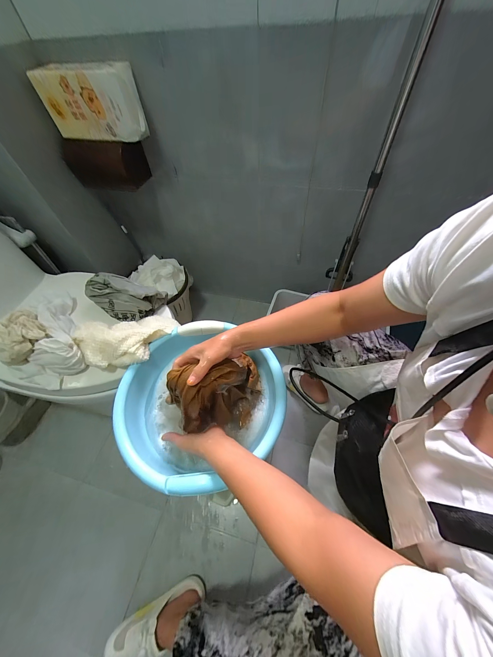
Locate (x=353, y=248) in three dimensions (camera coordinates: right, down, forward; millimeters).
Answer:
(318, -240, 688)

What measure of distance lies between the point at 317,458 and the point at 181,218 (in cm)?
98.7

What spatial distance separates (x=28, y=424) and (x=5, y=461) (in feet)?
0.454

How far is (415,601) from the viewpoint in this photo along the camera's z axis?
15.5cm

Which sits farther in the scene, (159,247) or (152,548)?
(159,247)

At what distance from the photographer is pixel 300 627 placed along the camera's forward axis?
1.065ft

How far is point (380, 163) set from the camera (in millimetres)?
520

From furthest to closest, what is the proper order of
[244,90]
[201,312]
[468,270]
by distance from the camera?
[201,312], [244,90], [468,270]

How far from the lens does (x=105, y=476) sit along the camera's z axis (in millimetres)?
786

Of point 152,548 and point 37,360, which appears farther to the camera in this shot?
point 152,548

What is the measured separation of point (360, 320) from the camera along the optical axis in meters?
0.369

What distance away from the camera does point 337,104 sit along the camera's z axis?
631mm

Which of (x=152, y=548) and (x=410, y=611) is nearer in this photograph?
(x=410, y=611)

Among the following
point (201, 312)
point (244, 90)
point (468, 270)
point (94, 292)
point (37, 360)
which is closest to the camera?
point (468, 270)

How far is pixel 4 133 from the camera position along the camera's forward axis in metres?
0.552

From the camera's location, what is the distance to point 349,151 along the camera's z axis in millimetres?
812

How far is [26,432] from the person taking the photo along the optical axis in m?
0.849

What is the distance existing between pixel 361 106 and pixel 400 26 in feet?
0.539

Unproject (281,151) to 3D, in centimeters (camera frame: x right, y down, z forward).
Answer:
(14.1, -72.0, 93.8)

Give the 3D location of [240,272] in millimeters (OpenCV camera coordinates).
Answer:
(-34, -305, 1250)

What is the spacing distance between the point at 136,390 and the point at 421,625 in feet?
1.683

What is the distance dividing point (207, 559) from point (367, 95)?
1394 millimetres

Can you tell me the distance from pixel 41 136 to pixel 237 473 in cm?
96.1
